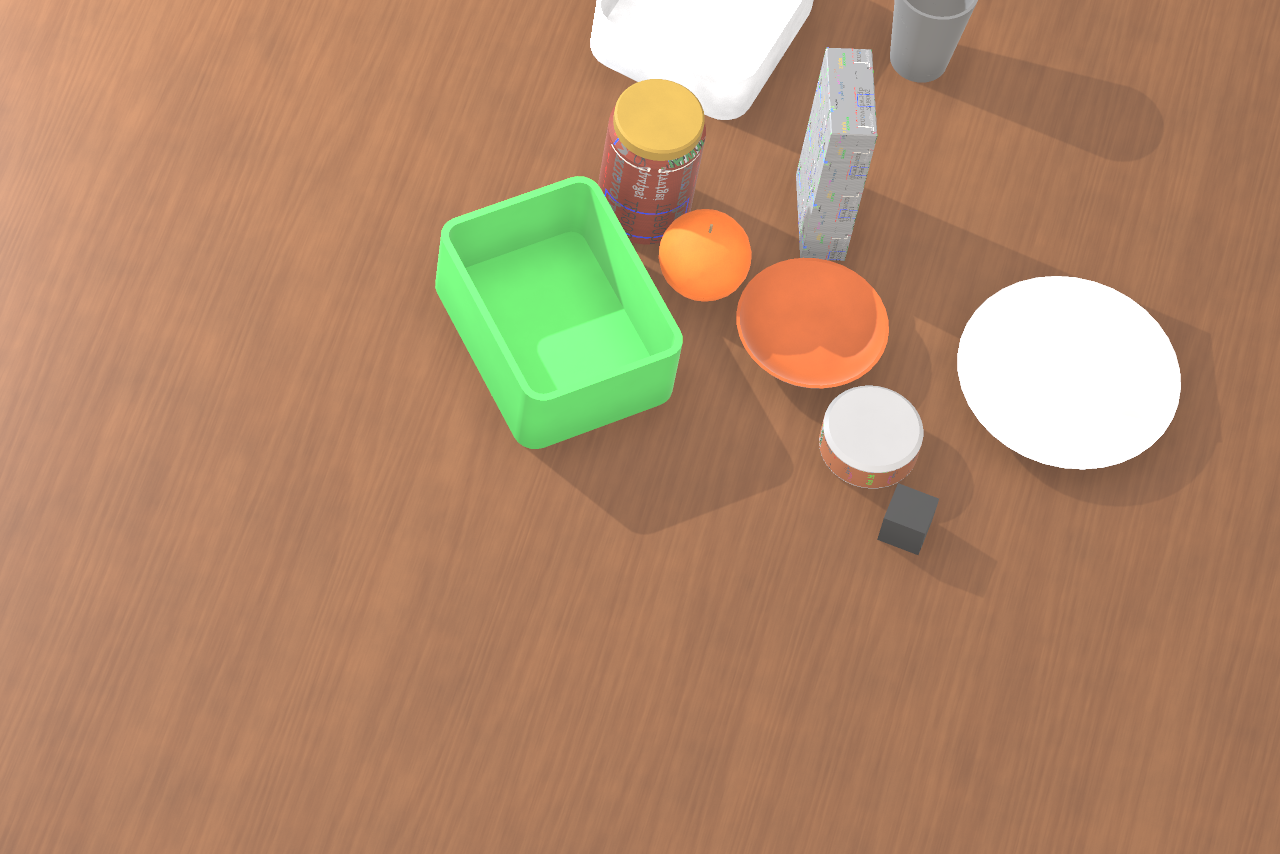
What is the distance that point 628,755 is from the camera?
3576 millimetres

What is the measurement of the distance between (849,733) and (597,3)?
2.331 feet

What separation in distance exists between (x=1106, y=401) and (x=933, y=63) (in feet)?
1.163

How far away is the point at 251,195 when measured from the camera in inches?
150.17

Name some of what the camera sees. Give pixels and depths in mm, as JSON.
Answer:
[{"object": "can", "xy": [871, 437], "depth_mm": 3712}, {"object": "bowl", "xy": [812, 323], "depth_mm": 3802}]

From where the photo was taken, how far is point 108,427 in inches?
144.96

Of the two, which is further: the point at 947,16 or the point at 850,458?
the point at 947,16

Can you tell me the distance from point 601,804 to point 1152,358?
2.120ft

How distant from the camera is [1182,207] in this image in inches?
153.89

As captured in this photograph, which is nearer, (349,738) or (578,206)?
(349,738)

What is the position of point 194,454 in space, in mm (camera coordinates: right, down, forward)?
(-370, 23, 3677)

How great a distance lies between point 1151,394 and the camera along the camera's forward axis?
3.790 m

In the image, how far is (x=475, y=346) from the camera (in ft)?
12.243

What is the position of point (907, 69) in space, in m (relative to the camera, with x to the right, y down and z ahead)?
(0.237, -0.317, 3.935)

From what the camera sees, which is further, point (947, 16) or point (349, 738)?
point (947, 16)

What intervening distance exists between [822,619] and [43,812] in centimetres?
65.8

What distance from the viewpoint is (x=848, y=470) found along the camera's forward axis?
3708mm

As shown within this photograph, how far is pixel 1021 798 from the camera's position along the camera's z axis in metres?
3.593
